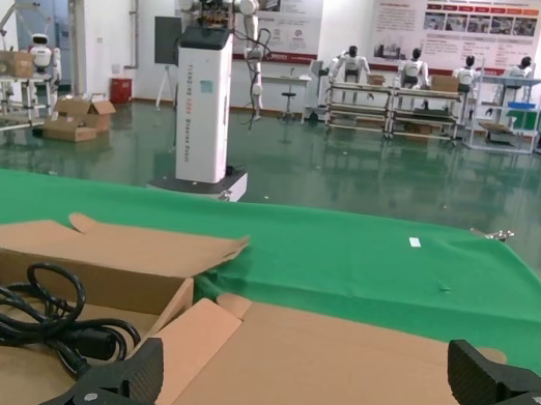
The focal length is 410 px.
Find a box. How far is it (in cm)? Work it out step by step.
Location: (13, 63)
Endpoints: (12, 77), (14, 51)
Apparent span = sqrt((14 - 12)**2 + (77 - 51)**2) = 26 px
True span ~ 26.9 cm
Distance = focal length * true span / apparent span = 410 * 26.9 / 26 = 424.2 cm
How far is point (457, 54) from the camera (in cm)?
639.7
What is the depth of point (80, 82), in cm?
614.4
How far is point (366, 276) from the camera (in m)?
0.574
